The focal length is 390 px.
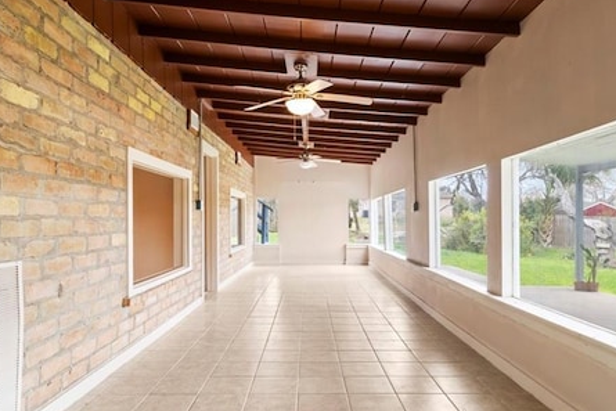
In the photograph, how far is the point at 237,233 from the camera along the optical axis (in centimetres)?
966

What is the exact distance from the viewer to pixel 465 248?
4567 mm

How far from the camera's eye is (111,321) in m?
3.23

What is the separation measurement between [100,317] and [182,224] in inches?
87.9

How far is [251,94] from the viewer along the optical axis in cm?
567

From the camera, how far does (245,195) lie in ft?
32.4

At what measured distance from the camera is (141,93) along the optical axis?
3.84 m

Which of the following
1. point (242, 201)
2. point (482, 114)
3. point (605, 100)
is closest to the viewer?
point (605, 100)

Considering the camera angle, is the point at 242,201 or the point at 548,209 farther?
the point at 242,201

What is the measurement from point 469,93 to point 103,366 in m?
4.25

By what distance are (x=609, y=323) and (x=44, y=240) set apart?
3527mm

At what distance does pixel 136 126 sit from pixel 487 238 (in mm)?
3496

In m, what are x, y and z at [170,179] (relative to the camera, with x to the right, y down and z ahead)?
(-1.79, -0.34, 5.19)

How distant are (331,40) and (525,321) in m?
2.94

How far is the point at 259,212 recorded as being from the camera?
11.3m

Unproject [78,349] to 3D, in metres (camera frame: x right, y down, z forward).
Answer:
(-1.61, 1.01, 2.77)

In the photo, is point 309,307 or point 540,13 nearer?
point 540,13

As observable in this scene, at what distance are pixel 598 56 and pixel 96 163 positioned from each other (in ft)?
11.3

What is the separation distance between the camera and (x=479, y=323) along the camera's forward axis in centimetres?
377

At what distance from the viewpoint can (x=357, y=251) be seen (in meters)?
11.2

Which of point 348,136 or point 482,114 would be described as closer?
point 482,114

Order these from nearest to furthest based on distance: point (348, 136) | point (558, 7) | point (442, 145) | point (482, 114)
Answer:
point (558, 7)
point (482, 114)
point (442, 145)
point (348, 136)

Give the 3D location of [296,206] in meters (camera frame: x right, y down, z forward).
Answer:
(-0.30, 0.05, 11.19)
